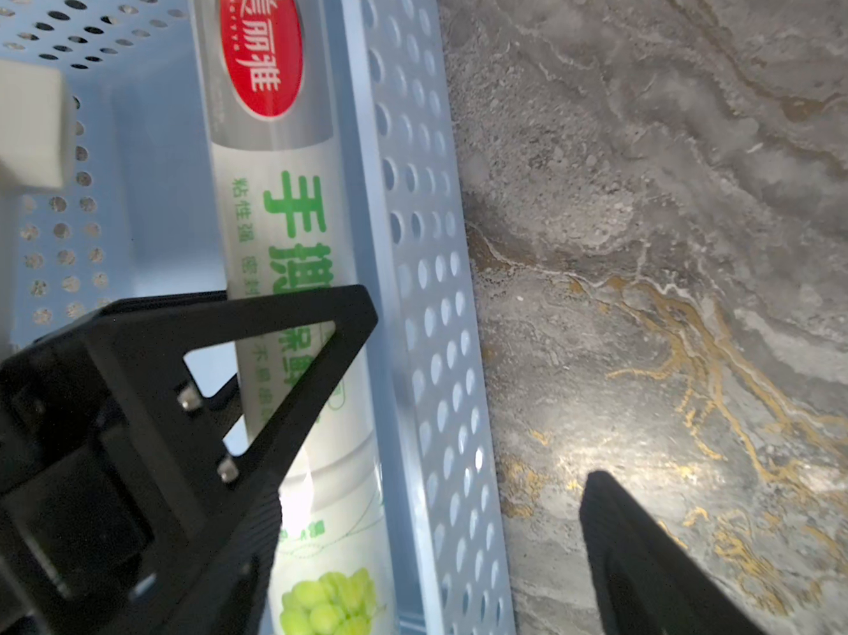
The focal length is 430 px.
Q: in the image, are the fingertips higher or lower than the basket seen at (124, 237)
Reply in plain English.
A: In the image, the fingertips appear lower than the basket seen at (124, 237).
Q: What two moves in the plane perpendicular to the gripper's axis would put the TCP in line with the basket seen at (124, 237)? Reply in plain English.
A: In the tool frame, pointing the fingers straight at the basket seen at (124, 237) calls for a shift of 208 millimetres to the left and 27 millimetres down.
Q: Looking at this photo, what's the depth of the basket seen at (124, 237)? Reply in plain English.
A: As far as I can tell, the basket is 282 millimetres from the camera.
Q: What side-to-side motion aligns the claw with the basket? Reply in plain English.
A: The lateral offset of the basket from the gripper fingertips is 208 millimetres to the left.
